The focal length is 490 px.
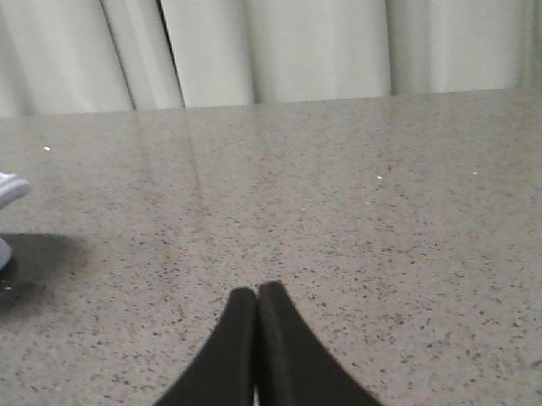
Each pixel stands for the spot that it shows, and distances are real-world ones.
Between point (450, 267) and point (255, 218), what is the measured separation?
14.5cm

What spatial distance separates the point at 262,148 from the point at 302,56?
16.0 centimetres

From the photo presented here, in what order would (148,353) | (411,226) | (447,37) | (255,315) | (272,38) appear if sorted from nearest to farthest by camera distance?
(255,315)
(148,353)
(411,226)
(447,37)
(272,38)

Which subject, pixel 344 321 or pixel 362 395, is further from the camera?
pixel 344 321

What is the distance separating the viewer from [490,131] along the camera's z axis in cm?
45.9

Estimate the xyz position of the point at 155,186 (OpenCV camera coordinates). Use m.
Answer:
(-0.106, -0.015, 0.451)

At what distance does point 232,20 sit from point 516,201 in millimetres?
381

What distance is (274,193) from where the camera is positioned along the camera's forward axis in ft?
1.343

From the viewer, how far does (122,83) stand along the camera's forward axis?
0.663m

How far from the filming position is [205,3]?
578 millimetres

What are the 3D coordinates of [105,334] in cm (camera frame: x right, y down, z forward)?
(-9.6, 7.6, 28.8)

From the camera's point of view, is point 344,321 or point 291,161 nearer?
point 344,321

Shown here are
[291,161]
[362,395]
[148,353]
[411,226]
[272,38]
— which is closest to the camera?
[362,395]

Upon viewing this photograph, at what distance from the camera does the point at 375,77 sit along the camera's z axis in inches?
22.65

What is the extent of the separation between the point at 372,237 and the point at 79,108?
0.523 m

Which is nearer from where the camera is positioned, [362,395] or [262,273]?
[362,395]

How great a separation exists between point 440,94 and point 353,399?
21.30 inches

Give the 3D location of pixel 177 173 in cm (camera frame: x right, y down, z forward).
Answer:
(-9.0, -2.8, 46.9)

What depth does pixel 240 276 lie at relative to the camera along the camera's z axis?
0.320 m

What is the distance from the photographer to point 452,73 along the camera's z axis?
0.554 m

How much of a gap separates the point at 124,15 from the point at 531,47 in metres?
0.473

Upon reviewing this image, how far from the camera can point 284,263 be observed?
0.326m

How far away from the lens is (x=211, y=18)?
1.921 feet
